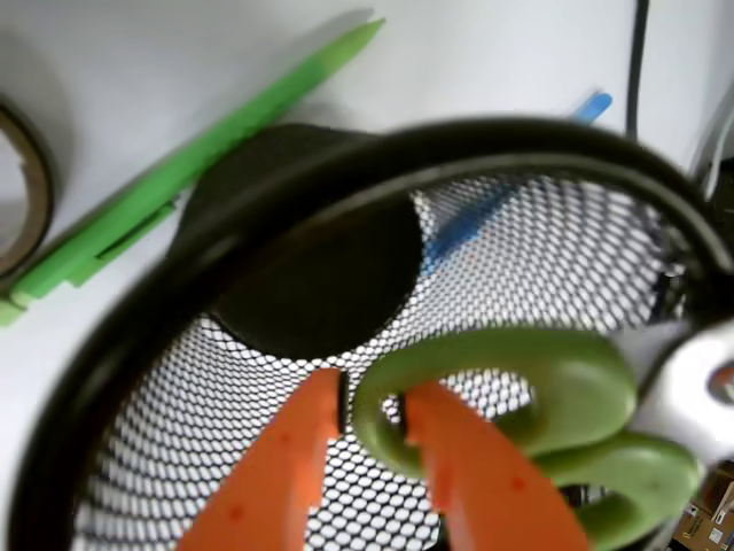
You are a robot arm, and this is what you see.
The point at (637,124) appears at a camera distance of 9.6 in.
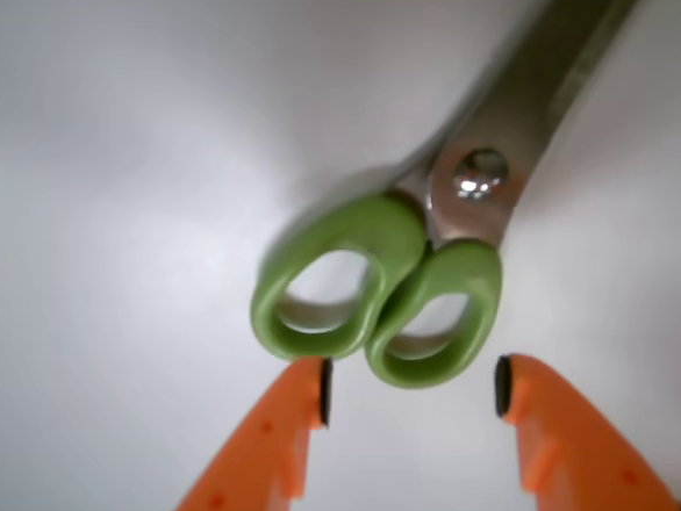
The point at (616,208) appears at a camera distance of 3.1 in.
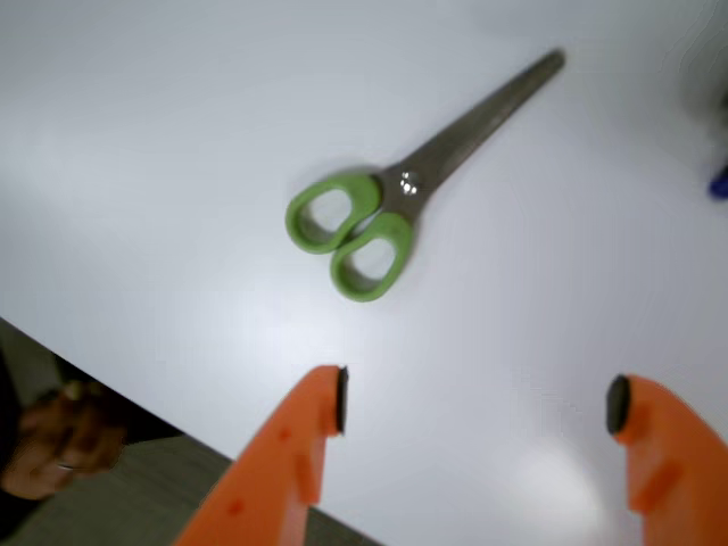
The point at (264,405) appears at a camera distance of 7.7 in.
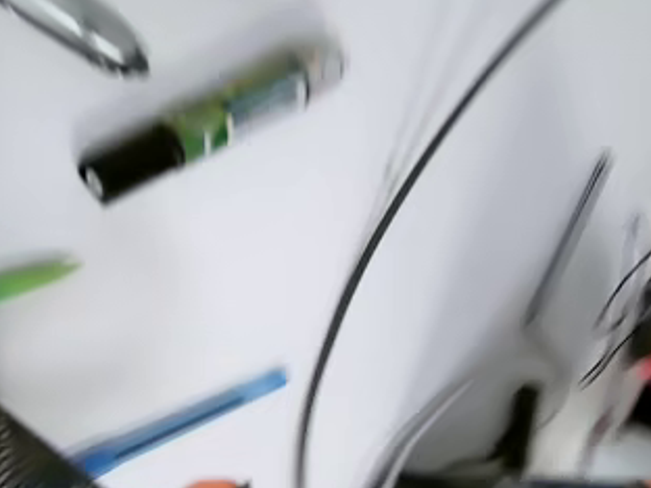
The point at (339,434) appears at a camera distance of 17.3 in.
